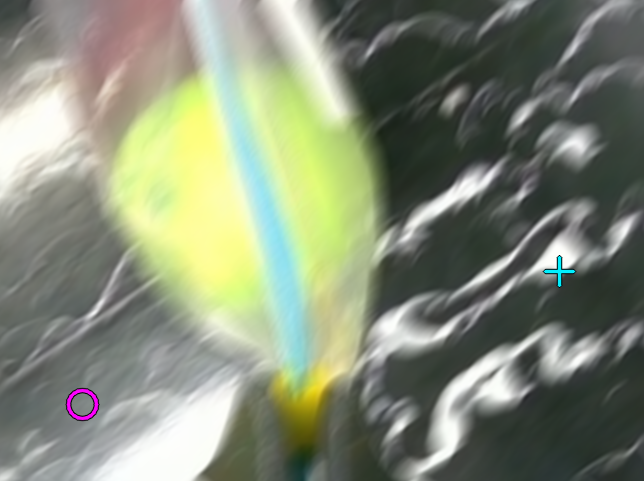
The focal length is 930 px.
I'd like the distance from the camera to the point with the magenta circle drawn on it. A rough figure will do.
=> 39 centimetres
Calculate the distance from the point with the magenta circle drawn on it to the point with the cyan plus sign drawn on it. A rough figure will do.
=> 21 centimetres
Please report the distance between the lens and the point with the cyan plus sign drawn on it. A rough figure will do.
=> 39 centimetres
